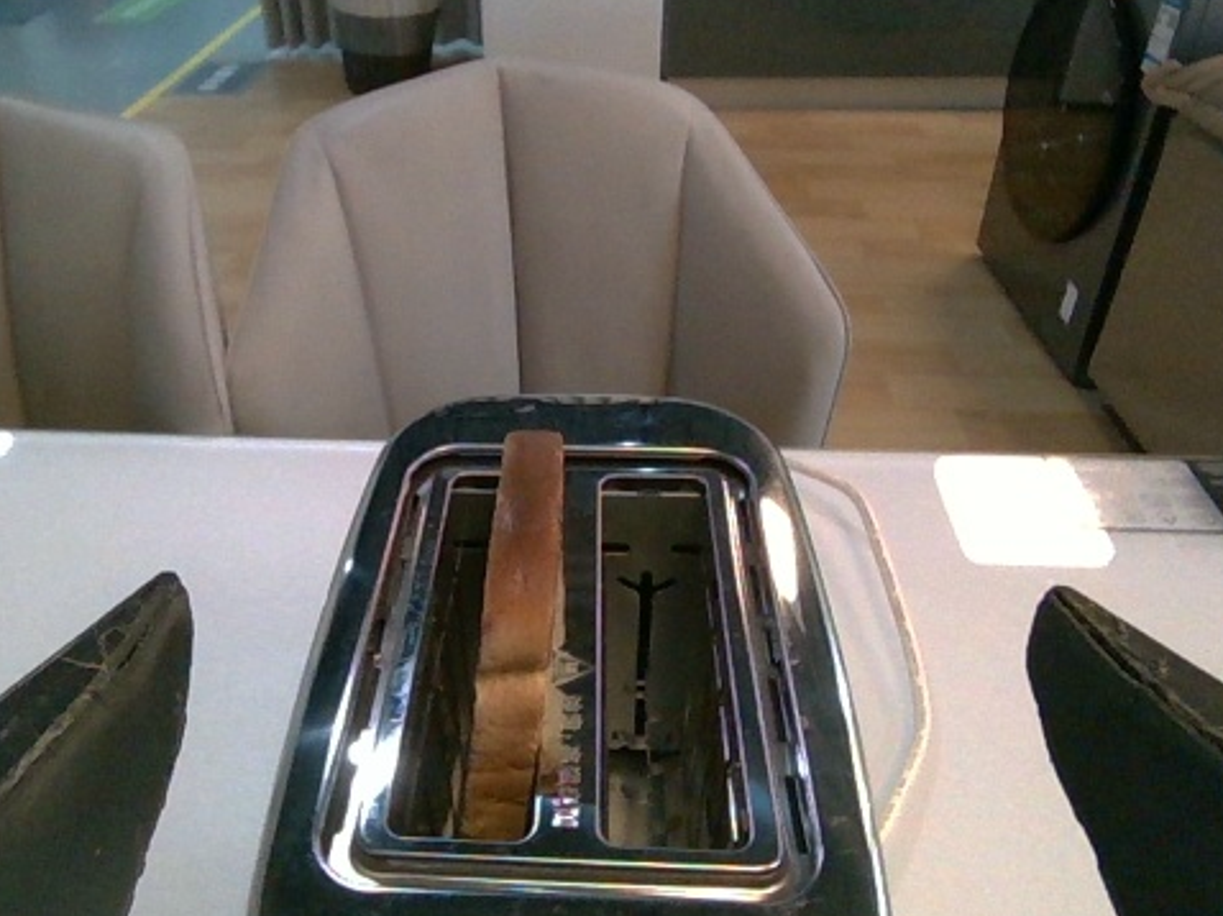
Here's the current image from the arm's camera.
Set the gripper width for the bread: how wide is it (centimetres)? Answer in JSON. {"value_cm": 1.9}
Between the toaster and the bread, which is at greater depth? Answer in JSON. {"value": "bread"}
